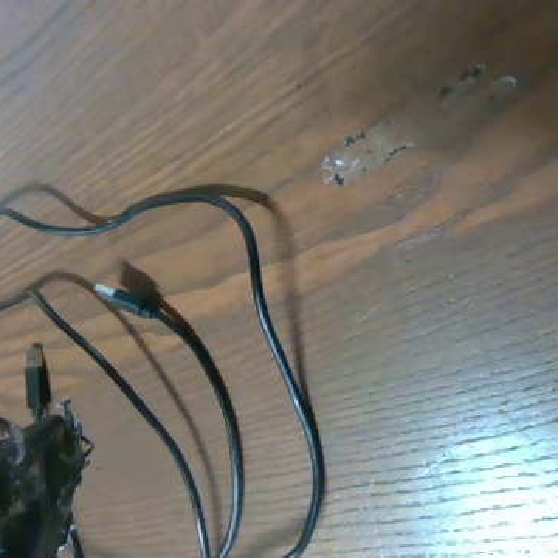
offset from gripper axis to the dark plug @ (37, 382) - 18.1 cm to the left and 12.5 cm down
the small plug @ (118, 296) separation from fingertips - 20.0 cm
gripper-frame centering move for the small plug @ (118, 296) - 10.4 cm to the left and 4.8 cm down
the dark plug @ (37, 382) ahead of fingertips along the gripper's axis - 19.3 cm
